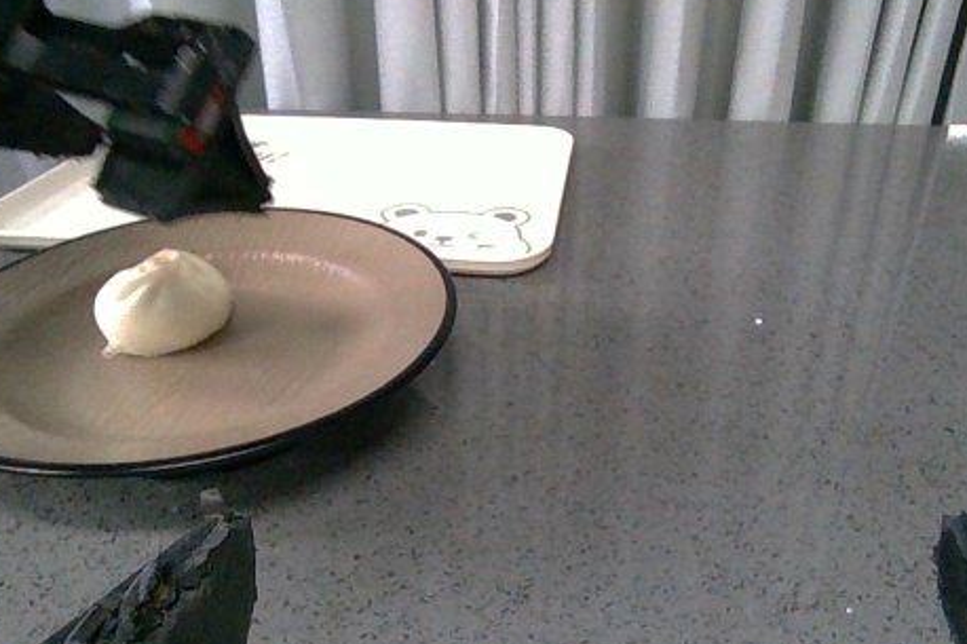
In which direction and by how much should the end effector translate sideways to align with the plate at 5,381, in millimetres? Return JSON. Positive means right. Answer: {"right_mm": -212}
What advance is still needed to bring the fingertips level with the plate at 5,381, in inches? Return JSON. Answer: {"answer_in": 8.2}
